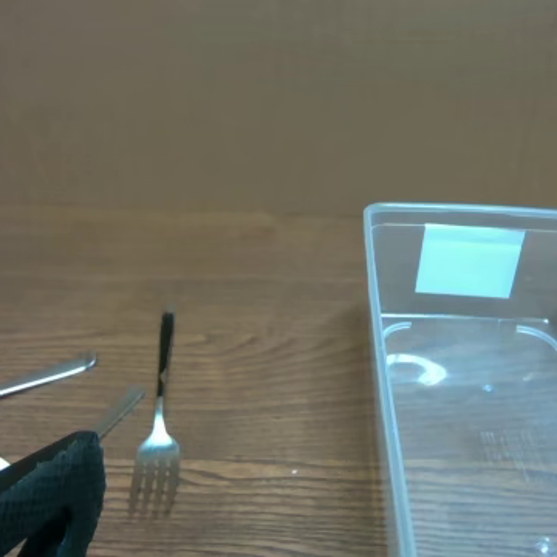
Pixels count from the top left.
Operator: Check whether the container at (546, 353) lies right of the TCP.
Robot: Yes
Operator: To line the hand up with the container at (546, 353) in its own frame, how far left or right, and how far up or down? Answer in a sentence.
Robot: Move the gripper 15.6 centimetres to the right and 15.7 centimetres down.
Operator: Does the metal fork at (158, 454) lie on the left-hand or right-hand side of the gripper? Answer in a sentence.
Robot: For alignment with the metal fork at (158, 454), the direction of travel is left.
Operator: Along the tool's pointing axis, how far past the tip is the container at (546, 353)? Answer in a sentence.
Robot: The forward distance from the fingertips along the gripper's axis to the container at (546, 353) is 26.5 centimetres.
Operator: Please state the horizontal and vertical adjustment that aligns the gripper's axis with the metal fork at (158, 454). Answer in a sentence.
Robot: Move the gripper 11.4 centimetres to the left and 15.0 centimetres down.
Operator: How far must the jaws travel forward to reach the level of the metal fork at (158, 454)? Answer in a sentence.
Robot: Along where the gripper points, the separation between its tips and the metal fork at (158, 454) is 14.9 centimetres.
